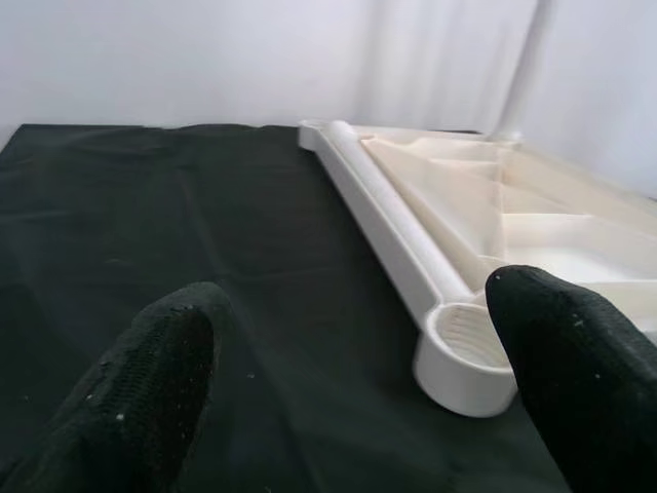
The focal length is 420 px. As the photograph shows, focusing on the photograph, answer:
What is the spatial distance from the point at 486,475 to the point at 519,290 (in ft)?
0.43

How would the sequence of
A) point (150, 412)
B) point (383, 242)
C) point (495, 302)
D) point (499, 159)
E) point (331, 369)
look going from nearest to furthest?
point (150, 412)
point (495, 302)
point (331, 369)
point (383, 242)
point (499, 159)

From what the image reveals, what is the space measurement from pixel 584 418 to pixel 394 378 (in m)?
0.16

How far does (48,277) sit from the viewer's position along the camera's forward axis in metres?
0.24

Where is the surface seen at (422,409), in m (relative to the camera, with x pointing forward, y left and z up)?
(0.206, -0.046, -0.081)

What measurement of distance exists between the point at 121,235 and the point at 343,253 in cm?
16.0

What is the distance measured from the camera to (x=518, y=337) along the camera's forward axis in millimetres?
86

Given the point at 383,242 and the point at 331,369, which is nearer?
the point at 331,369

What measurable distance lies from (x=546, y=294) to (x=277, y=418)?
0.14 meters

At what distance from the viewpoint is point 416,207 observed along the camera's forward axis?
344 millimetres

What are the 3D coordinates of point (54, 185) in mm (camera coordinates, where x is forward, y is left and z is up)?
(338, 224, 49)

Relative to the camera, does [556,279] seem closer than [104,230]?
Yes

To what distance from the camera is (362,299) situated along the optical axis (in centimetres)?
27.6

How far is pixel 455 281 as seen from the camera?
25.0 cm

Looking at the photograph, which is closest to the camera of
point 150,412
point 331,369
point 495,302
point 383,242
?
point 150,412

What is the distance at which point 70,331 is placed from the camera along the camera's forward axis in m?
0.21

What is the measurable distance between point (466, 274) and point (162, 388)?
237mm

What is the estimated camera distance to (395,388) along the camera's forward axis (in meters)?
0.21

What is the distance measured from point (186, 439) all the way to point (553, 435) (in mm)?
67

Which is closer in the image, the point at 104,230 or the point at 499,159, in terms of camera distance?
the point at 104,230

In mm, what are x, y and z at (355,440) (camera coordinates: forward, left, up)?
(185, -12, -87)

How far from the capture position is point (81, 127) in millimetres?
459

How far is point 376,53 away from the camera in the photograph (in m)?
0.67
